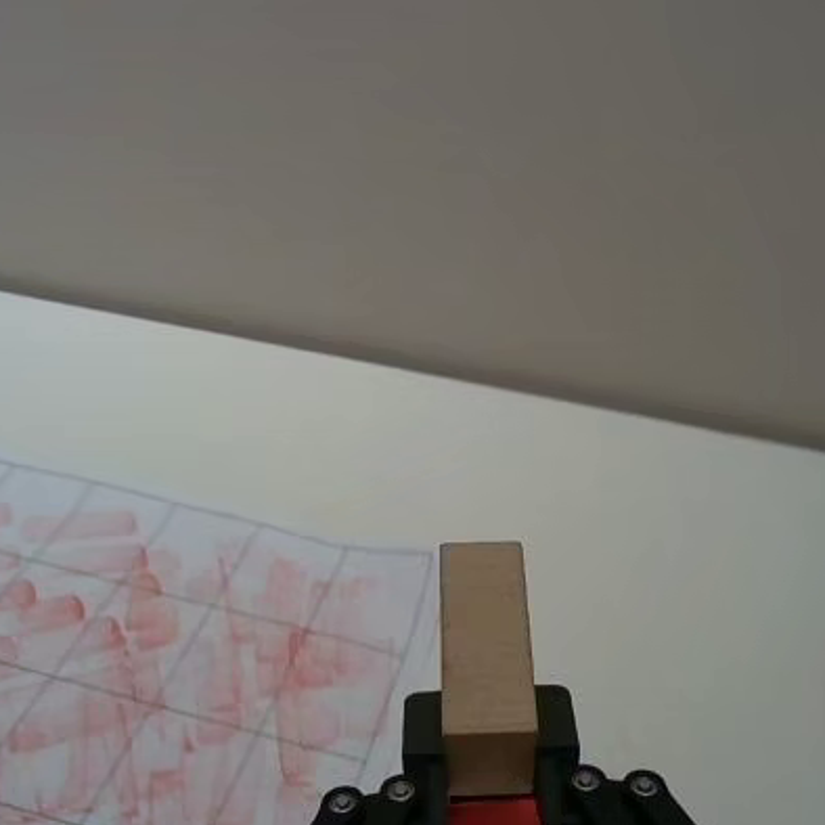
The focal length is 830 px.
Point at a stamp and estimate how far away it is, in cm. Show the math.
Location: (488, 641)
Endpoints: (479, 543), (494, 794)
Apparent size = √((494 - 479)² + (794 - 543)²) = 251 px
Physical size ≈ 5.2 cm
Depth = focal length × physical size / apparent size = 830 × 5.2 / 251 = 17.2 cm
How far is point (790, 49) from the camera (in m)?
0.264
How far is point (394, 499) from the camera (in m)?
0.319
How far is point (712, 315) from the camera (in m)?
0.336
